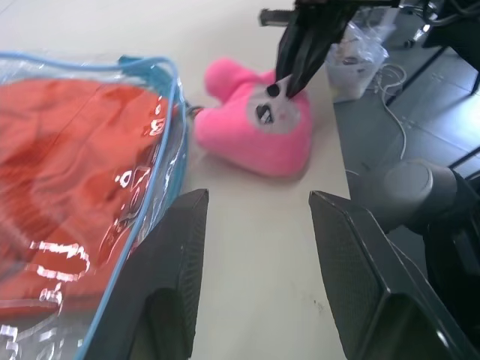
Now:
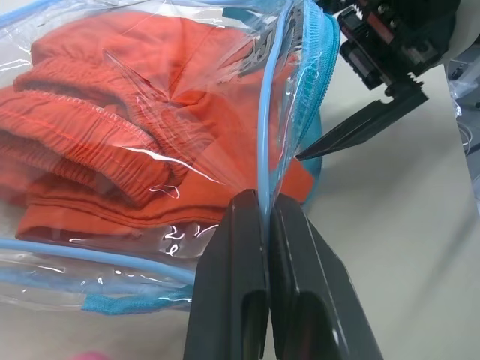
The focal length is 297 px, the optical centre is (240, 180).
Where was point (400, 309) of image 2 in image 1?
[296, 202]
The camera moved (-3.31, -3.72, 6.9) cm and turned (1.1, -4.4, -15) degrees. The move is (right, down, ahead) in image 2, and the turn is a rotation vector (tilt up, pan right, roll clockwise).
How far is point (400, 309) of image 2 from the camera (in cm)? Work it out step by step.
Match in image 1: (296, 202)
Lens distortion: small
With the camera's turn undone = (296, 202) rotated by (-1.1, 4.4, 15) degrees = (311, 225)
Shift in x = 311 - 400 = -89 px
Pixels from centre = 311 - 240 = 71 px
Depth = (focal length * move right - pixels from centre * move ahead) / shift = (297 * (-3.31) - 71 * 6.9) / (-89) = (-983.07 - 489.9) / (-89) = -1472.97 / (-89) = 16.6 cm
